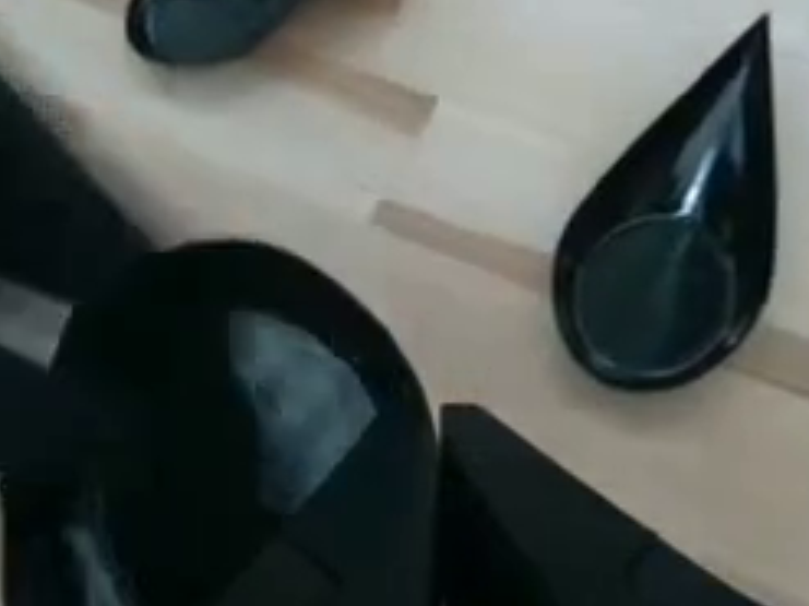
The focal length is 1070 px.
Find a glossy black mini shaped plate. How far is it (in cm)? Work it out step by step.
Pixel: (666, 250)
Edge pixels: (584, 203), (774, 203)
Span in the image = 774 - 584 = 190 px
Real span ≈ 4.5 cm
Depth = focal length · real span / span in the image = 1070 · 4.5 / 190 = 25.3 cm
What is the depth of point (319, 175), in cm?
30.5
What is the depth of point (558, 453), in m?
0.257
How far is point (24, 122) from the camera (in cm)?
13.0
